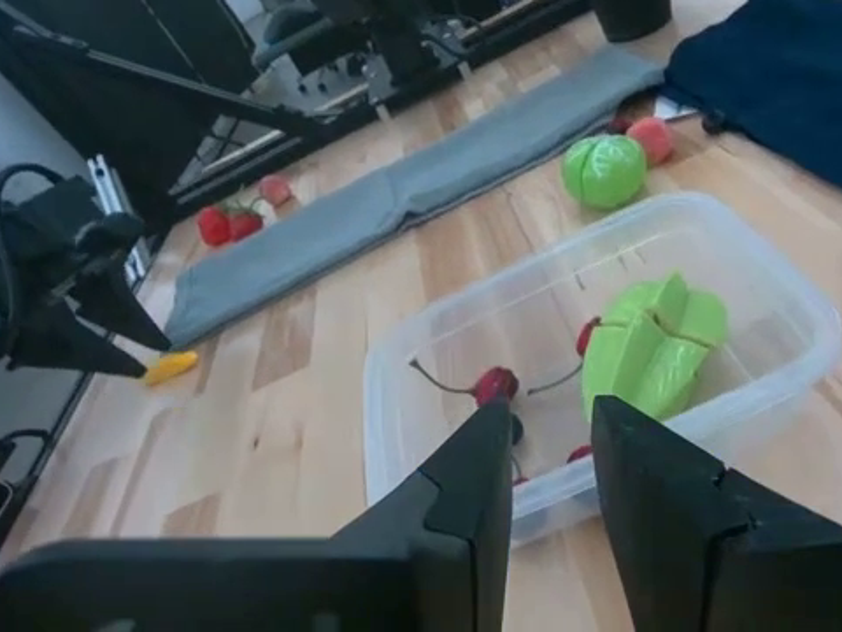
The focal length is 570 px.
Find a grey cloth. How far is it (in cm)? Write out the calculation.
Pixel: (518, 137)
Opposite edges: (171, 315), (651, 63)
Apparent size = sqrt((651 - 171)^2 + (315 - 63)^2) = 542 px
Real size ≈ 45.3 cm
Depth = focal length * real size / apparent size = 570 * 45.3 / 542 = 47.6 cm
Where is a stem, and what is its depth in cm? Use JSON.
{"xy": [439, 385], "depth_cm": 31.0}
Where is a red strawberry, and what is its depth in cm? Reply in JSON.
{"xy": [213, 222], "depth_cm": 58.1}
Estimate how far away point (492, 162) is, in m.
0.447
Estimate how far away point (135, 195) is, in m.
0.668
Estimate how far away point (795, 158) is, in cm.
32.2
